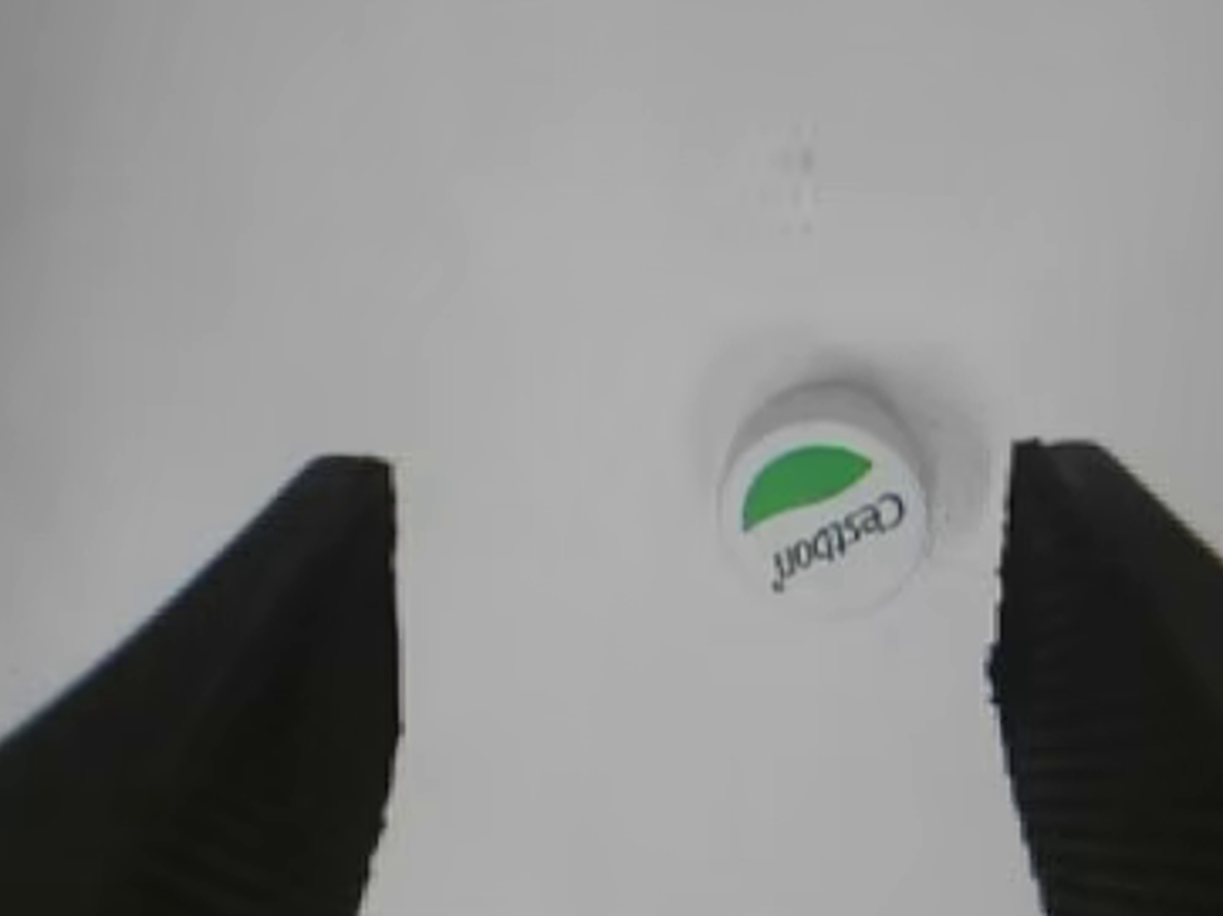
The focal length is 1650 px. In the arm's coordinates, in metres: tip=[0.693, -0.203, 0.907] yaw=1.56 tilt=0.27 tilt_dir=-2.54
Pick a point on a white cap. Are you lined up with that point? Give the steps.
White cap: pixel (826, 532)
Where the gripper would land: (819, 220)
Offset right in the image ≈ 0.002 m
Offset up in the image ≈ -0.043 m
Image right, in the arm's axes = (cos(yaw), sin(yaw)) = (cos(1.56), sin(1.56)) = (0.011, 1.000)
Image up, in the arm's axes = (-sin(yaw), cos(yaw)) = (-1.000, 0.011)
Move = offset right × image right + offset up × image up = 0.002 × (0.011, 1.000) + (-0.043) × (-1.000, 0.011) = (0.043, 0.002) m
New position = tip + move = (0.693, -0.203) + (0.043, 0.002) = (0.736, -0.201) m
Length of the move = √(0.043² + 0.002²) = 0.043 m
Lined up (within 0.02 m)? 0.043 ≥ 0.02, so no
